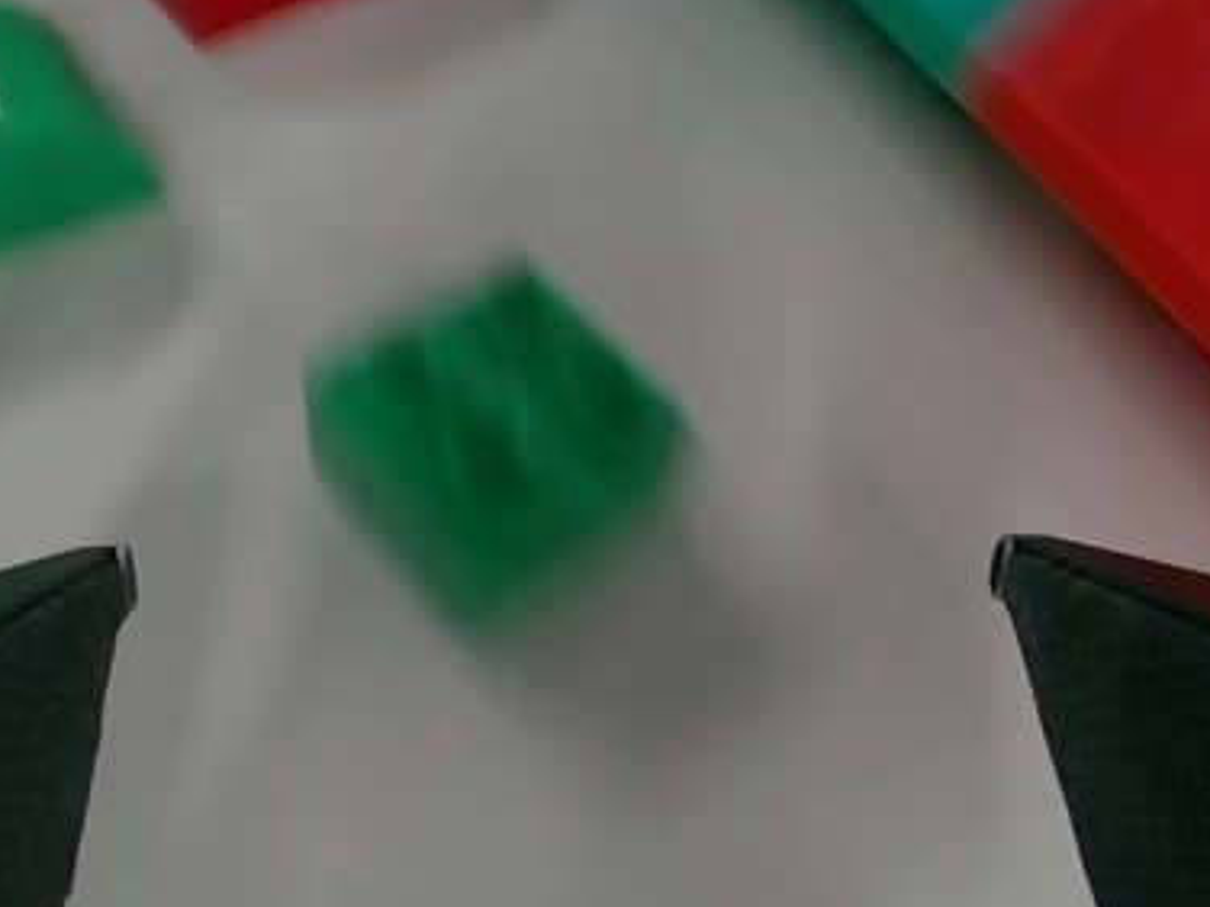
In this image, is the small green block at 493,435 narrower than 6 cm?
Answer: Yes.
